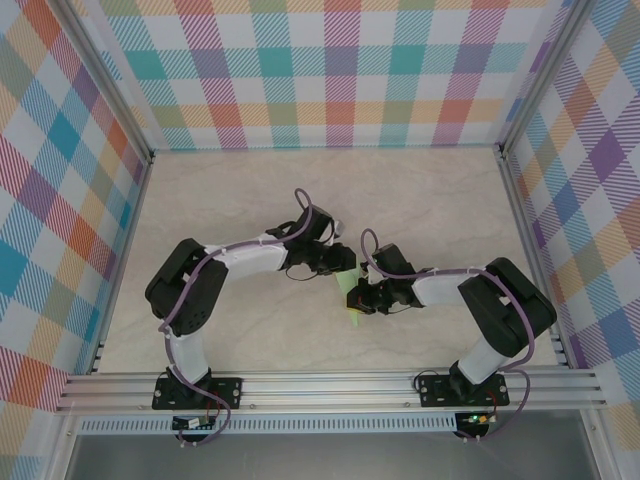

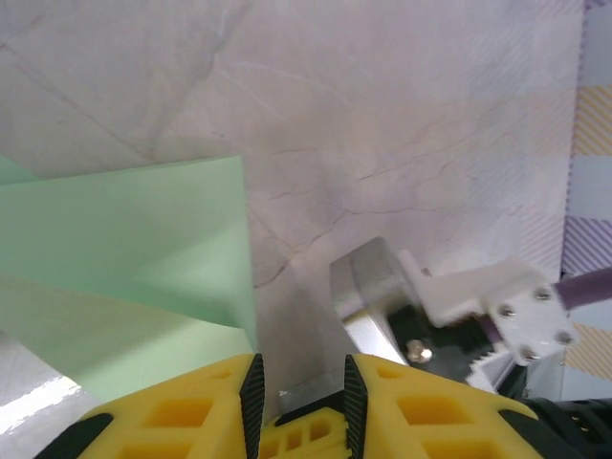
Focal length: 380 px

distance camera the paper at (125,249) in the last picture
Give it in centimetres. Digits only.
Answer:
11.5
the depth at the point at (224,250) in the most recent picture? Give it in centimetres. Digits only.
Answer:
13.9
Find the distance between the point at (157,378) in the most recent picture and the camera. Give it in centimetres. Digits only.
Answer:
12.9
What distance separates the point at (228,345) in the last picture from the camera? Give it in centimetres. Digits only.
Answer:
14.7
